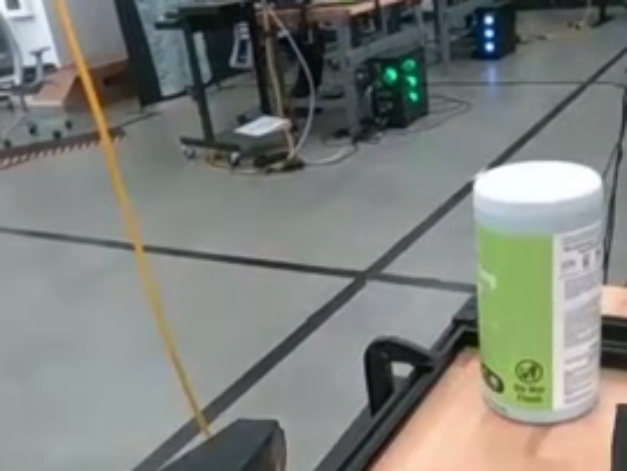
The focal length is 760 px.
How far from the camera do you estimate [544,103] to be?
5220 mm

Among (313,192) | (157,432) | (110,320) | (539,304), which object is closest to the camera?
(539,304)

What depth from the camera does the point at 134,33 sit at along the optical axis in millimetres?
5956

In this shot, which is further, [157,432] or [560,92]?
[560,92]

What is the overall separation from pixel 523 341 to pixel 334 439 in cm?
152.2

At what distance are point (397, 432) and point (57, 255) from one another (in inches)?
133.11

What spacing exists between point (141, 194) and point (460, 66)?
3.095 metres

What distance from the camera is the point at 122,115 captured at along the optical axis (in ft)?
20.879

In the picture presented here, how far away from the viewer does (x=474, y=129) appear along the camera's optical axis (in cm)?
489.2

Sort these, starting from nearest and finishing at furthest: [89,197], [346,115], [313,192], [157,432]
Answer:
[157,432], [313,192], [89,197], [346,115]

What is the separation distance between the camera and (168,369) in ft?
8.412

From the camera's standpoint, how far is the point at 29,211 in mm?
4493

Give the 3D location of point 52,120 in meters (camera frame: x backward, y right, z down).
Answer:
(-6.252, -2.055, -0.900)

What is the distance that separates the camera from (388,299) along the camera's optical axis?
280.8cm

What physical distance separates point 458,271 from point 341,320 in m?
0.547

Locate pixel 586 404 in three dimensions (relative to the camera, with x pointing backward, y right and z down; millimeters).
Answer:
(-647, 244, 151)

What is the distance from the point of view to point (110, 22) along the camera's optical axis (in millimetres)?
6130

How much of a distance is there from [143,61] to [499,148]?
3.021 m

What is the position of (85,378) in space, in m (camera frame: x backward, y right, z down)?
(-2.597, -0.771, 0.491)

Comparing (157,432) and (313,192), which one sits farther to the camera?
(313,192)

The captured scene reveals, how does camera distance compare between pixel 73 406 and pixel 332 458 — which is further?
pixel 73 406

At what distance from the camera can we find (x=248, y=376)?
8.034 ft

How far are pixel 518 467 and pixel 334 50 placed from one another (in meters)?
4.639
